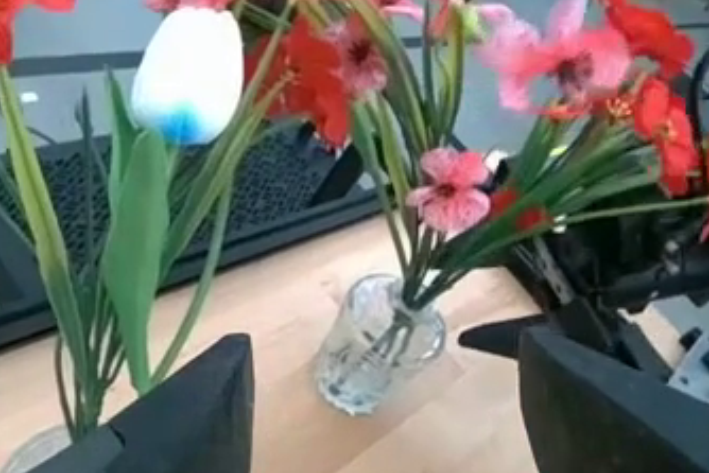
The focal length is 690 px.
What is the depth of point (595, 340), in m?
0.383
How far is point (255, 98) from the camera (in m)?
0.261
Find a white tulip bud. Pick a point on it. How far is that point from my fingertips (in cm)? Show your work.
Where the fingertips would meet: pixel (381, 351), depth ≈ 11.0 cm
White tulip bud: pixel (189, 73), depth ≈ 22.2 cm
Forward = object depth - fingertip depth = 22.2 - 11.0 = 11.2 cm
Right of the fingertips ≈ -5.1 cm
Down from the fingertips ≈ -7.0 cm
Distance = sqrt(forward^2 + right^2 + down^2) = sqrt(11.2^2 + (-5.1)^2 + (-7.0)^2) = 14.2 cm
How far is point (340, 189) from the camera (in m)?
0.683
